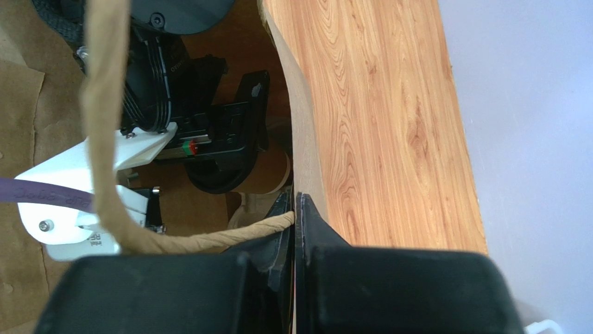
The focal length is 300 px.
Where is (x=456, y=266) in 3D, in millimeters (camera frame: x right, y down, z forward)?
(18, 11, 33)

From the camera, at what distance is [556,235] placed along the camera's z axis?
529 millimetres

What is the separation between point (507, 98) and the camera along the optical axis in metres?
0.588

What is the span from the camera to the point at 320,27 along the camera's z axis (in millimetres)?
548

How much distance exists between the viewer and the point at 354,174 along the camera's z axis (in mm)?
523

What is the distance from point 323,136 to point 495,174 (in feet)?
1.290

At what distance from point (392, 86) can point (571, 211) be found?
380 mm

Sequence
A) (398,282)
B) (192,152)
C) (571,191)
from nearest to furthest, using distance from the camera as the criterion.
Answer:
1. (398,282)
2. (192,152)
3. (571,191)

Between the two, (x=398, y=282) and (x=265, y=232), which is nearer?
(x=398, y=282)

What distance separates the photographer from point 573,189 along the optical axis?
1.656ft

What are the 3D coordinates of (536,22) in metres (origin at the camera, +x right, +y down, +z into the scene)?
(0.445, -0.261, 0.540)

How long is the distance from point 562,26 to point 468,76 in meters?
0.171

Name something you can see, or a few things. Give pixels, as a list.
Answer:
- twisted paper handle (104, 139)
- cup (269, 174)

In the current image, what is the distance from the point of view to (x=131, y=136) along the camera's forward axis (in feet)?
0.562

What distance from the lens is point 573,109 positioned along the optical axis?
1.637ft

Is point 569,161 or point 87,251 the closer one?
point 87,251

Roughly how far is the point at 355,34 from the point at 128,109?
517mm

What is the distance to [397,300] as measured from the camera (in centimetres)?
3.1
